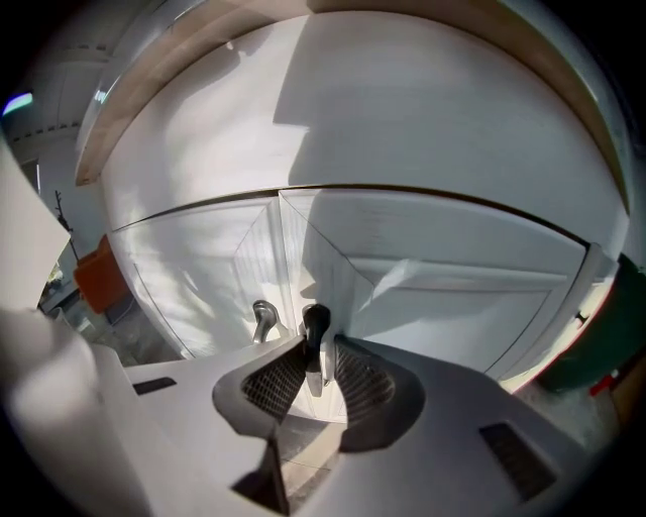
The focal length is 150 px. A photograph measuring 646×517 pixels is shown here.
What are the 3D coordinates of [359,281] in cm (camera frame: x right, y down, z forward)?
(2.2, 1.3, 9.0)

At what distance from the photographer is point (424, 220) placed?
0.072 m

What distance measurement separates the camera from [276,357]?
71mm

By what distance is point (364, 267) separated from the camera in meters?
0.088

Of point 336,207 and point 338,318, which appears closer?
point 336,207

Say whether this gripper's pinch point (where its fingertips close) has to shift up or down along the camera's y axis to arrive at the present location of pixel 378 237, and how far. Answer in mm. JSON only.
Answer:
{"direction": "up", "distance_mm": 65}

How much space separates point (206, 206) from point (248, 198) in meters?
0.044

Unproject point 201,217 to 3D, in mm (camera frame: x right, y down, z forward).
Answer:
(-94, -32, 97)

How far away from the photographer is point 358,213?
79mm

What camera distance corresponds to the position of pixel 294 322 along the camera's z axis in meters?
0.111

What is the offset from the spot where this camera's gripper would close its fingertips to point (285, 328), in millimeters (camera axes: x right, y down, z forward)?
(-23, 1, 5)

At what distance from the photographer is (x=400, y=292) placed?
8.8 cm

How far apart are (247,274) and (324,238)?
53mm

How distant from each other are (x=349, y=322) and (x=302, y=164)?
10.2cm

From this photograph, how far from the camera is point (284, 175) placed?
0.076 meters

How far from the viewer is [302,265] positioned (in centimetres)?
9.5

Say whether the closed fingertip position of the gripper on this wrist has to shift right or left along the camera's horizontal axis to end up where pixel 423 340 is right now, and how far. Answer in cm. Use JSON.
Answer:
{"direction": "right", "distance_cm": 8.5}

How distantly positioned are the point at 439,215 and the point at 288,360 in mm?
118

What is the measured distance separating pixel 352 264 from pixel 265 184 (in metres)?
0.068

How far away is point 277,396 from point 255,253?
0.083m

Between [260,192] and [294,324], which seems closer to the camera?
[260,192]

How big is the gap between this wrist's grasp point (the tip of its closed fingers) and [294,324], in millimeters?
17

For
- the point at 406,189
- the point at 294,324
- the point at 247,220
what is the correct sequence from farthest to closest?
the point at 294,324, the point at 247,220, the point at 406,189

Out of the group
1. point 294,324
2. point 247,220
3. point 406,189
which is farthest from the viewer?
point 294,324

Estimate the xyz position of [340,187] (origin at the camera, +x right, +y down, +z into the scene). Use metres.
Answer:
(0.009, -0.038, 0.076)

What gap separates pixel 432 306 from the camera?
0.087 meters
